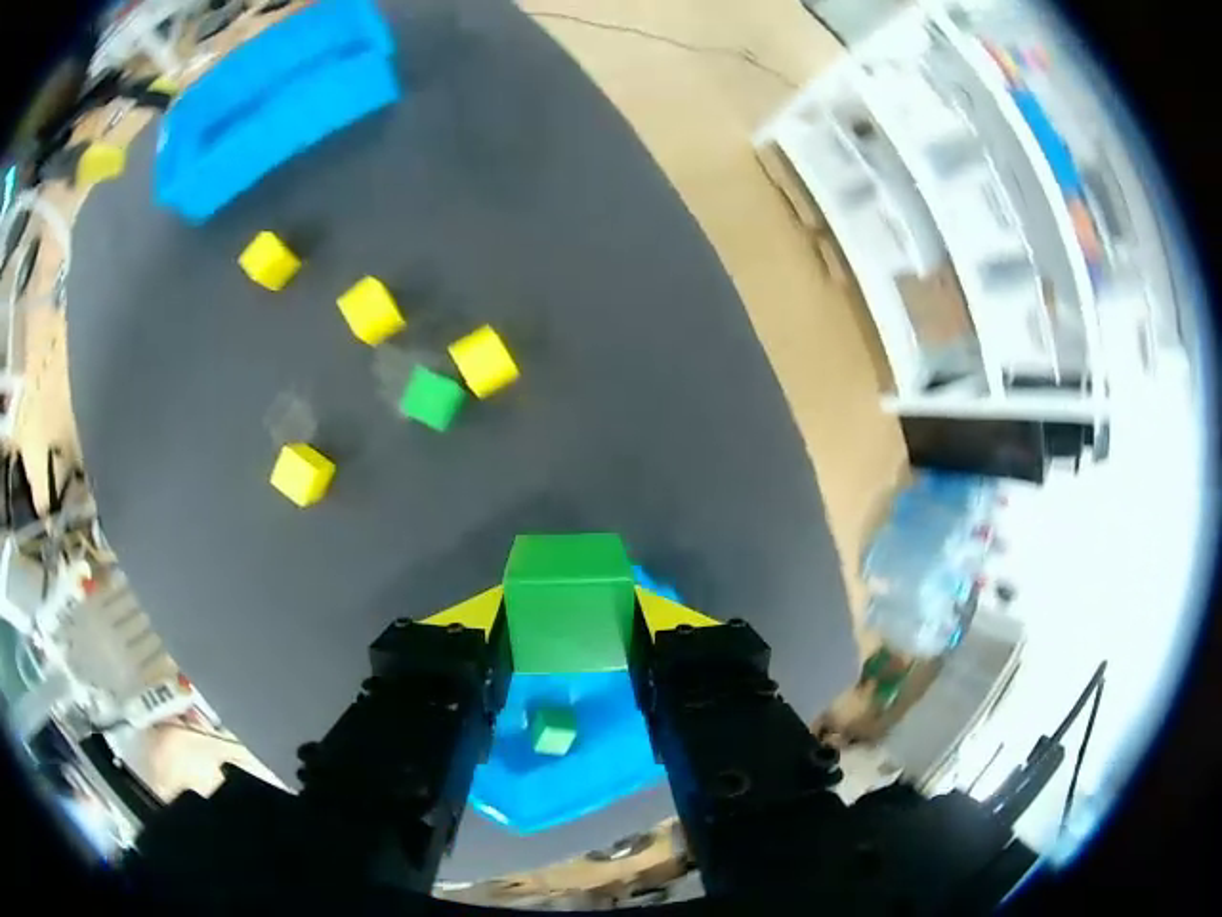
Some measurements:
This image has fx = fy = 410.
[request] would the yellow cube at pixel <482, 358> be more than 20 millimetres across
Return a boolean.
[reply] true
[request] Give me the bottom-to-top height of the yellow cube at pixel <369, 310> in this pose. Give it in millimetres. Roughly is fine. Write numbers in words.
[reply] twenty-nine millimetres
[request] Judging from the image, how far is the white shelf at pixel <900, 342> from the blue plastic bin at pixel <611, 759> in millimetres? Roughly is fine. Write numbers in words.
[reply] one thousand four hundred twenty-four millimetres
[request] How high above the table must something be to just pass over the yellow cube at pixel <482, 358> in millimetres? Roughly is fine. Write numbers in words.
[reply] thirty millimetres
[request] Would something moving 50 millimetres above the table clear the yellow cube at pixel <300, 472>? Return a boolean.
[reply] true
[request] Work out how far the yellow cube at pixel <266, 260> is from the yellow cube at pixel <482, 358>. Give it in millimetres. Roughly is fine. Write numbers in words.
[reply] one hundred eighty-eight millimetres
